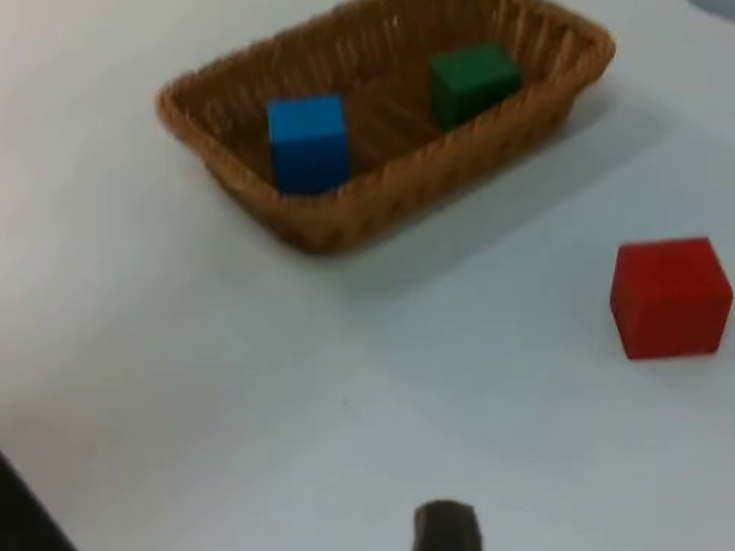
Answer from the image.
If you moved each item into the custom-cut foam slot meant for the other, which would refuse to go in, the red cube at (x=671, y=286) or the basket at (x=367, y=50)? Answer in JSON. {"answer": "the basket"}
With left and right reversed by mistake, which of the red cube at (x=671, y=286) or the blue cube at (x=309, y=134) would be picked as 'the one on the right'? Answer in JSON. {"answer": "the blue cube"}
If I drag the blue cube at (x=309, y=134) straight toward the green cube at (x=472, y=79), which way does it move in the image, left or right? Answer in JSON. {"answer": "right"}
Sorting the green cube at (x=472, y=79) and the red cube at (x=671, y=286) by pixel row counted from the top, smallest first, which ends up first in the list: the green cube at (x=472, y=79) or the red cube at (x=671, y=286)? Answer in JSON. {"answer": "the green cube"}
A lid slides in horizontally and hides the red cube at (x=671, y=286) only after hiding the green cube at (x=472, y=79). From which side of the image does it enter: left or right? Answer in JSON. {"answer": "left"}
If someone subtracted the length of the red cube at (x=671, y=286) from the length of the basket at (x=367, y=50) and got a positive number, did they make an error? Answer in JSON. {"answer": "no"}
